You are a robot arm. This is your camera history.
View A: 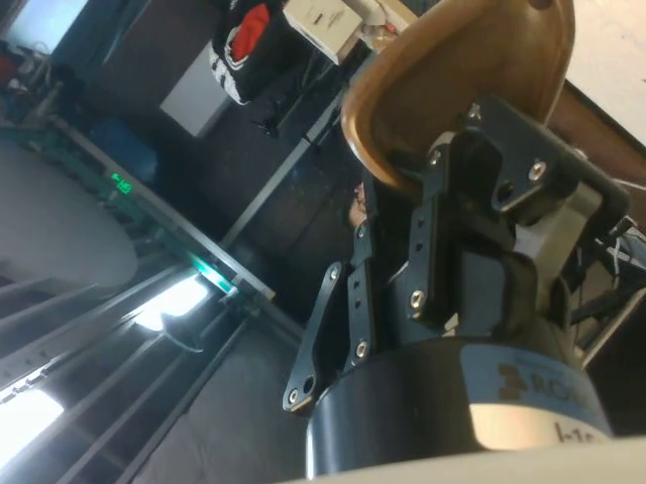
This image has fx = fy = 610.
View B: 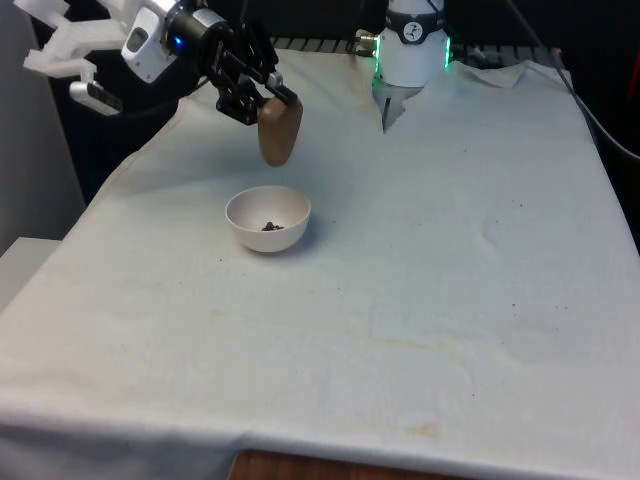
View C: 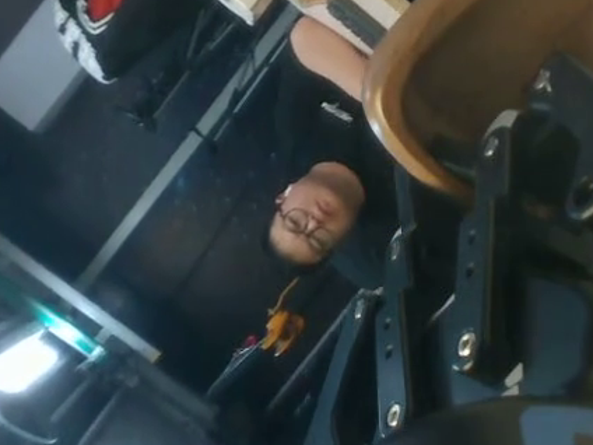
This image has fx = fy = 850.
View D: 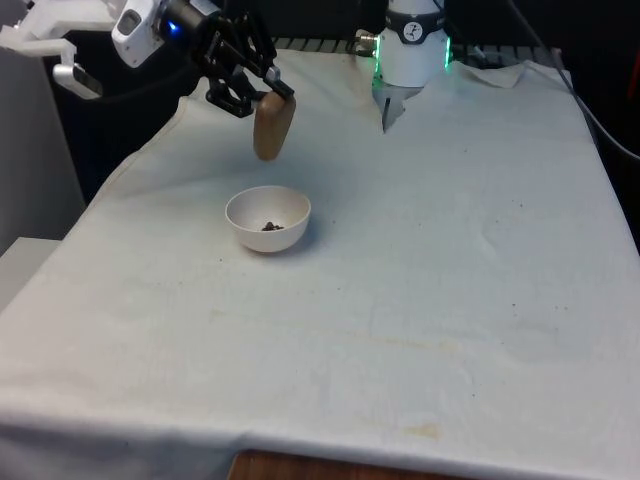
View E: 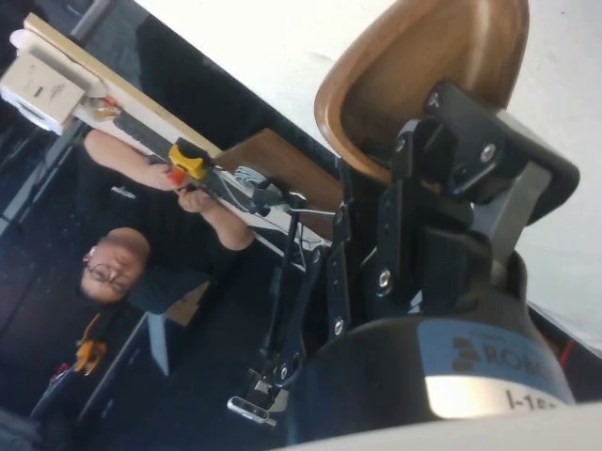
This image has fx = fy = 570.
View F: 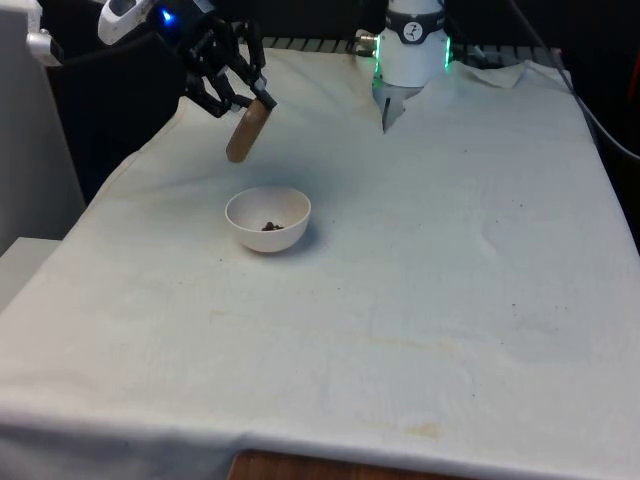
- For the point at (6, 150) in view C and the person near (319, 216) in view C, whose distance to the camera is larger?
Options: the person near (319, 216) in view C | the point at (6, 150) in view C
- the point at (6, 150) in view C
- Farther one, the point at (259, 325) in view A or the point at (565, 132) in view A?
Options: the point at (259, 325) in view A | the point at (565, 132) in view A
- the point at (259, 325) in view A
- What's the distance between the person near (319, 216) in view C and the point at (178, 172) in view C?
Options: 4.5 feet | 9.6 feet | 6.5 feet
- 9.6 feet
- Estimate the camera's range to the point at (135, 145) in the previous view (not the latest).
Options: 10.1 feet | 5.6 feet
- 5.6 feet
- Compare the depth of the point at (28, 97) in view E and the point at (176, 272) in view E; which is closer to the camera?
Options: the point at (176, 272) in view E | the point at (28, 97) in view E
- the point at (28, 97) in view E
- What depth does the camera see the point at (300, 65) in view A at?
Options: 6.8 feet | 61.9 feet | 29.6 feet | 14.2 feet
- 14.2 feet
